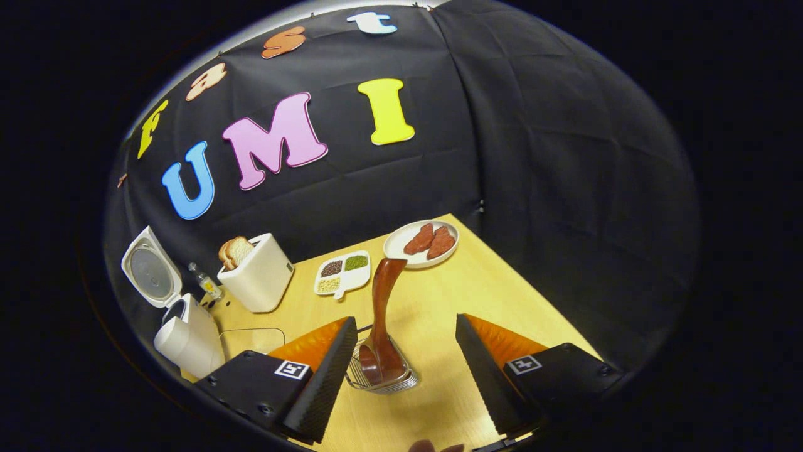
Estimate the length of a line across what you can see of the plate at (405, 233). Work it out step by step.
True size ≈ 19.6 cm
Opposite edges: (384, 252), (459, 237)
Size in pixels = √((459 - 384)² + (252 - 237)²) = 76 px
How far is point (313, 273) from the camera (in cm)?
53.3
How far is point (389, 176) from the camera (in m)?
0.693
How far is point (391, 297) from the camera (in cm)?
38.5
